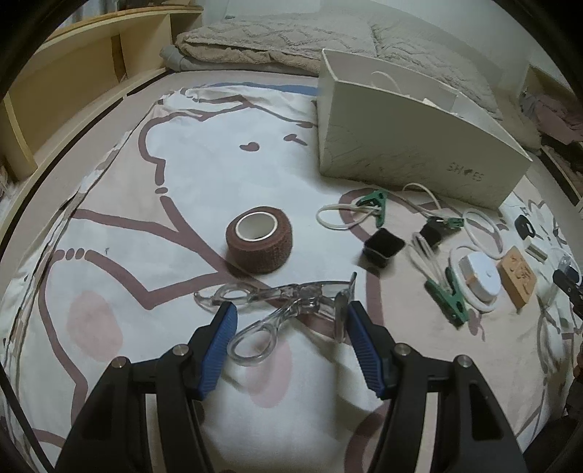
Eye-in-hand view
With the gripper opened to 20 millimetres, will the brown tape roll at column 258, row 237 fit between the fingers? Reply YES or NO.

NO

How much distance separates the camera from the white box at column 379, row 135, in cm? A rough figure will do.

about 19 centimetres

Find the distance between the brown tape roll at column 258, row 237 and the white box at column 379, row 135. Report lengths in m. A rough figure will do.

about 0.16 metres

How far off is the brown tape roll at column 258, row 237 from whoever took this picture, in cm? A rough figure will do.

about 15 centimetres

